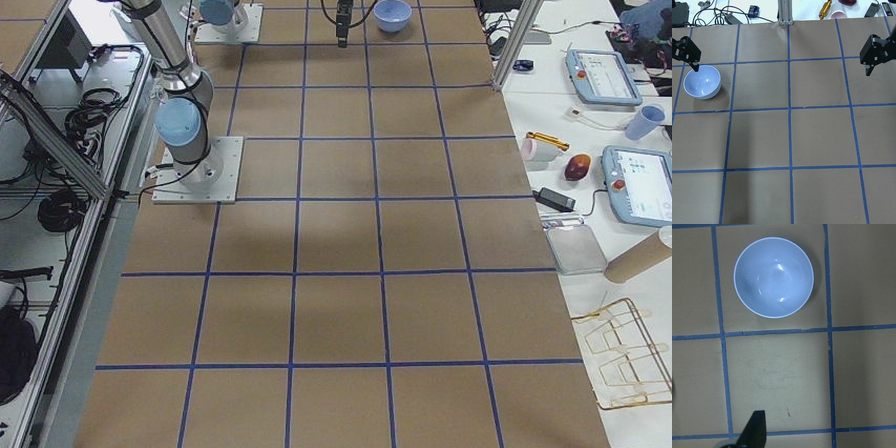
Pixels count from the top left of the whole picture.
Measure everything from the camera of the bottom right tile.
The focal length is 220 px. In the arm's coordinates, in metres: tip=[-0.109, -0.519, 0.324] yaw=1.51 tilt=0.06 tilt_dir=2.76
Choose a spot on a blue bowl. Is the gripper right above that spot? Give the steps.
Blue bowl: at (773, 277)
Spot straight below the gripper: (817, 354)
Error right in the image ≈ -0.089 m
Error up in the image ≈ 0.171 m
Image right, in the arm's axes = (cos(yaw), sin(yaw)) = (cos(1.51), sin(1.51)) = (0.061, 0.998)
Image up, in the arm's axes = (-sin(yaw), cos(yaw)) = (-0.998, 0.061)
Move = error right × image right + error up × image up = -0.089 × (0.061, 0.998) + 0.171 × (-0.998, 0.061) = (-0.176, -0.078) m
New position = tip + move = (-0.109, -0.519) + (-0.176, -0.078) = (-0.285, -0.597) m
Distance to move = √((-0.176)² + (-0.078)²) = 0.193 m
Lined up (within 0.02 m)? 0.193 ≥ 0.02, so no
